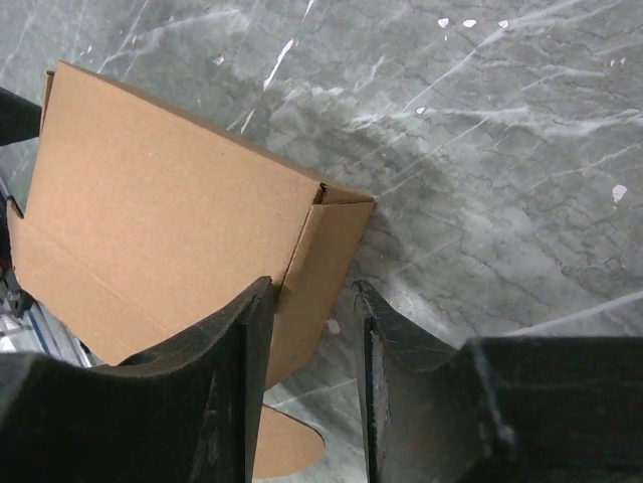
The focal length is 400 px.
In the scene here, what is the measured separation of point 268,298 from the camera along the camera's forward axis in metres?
0.143

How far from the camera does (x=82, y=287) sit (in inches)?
8.25

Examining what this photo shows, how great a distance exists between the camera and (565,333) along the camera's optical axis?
5.60 inches

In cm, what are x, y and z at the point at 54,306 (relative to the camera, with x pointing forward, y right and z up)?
(22.6, -15.9, -3.9)

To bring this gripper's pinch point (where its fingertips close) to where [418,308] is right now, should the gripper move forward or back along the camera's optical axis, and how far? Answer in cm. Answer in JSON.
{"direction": "forward", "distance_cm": 2.4}

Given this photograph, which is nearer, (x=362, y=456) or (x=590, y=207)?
(x=590, y=207)

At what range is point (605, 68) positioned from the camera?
0.430 feet

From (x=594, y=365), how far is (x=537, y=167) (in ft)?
0.427

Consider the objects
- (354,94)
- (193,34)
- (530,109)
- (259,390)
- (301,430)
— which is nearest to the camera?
(259,390)

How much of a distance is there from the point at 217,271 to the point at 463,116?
11.8 cm

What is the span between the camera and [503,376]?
1.25 inches

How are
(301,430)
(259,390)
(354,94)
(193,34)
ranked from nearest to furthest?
(259,390)
(354,94)
(301,430)
(193,34)

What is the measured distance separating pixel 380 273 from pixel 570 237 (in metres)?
0.078

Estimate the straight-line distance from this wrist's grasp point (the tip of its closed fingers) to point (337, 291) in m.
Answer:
0.046

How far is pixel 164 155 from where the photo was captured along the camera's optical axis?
17.4 centimetres

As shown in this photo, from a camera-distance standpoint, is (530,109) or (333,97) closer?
(530,109)

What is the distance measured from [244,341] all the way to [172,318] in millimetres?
93

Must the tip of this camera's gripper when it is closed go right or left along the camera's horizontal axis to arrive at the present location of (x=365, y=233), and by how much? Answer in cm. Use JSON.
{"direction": "right", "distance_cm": 2.0}

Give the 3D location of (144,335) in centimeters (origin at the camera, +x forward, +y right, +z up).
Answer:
(19.0, -9.0, -4.7)

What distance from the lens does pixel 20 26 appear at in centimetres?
39.8

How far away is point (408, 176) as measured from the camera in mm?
173

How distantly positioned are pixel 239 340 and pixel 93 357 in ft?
1.055

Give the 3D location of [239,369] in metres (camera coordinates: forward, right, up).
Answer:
(0.097, -0.022, -0.032)

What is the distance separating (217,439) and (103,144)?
16.8 cm

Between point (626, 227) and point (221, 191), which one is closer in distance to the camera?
point (626, 227)

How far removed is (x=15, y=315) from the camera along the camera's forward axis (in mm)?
427

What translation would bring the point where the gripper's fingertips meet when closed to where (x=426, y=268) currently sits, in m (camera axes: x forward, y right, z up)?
(0.021, 0.045, 0.004)
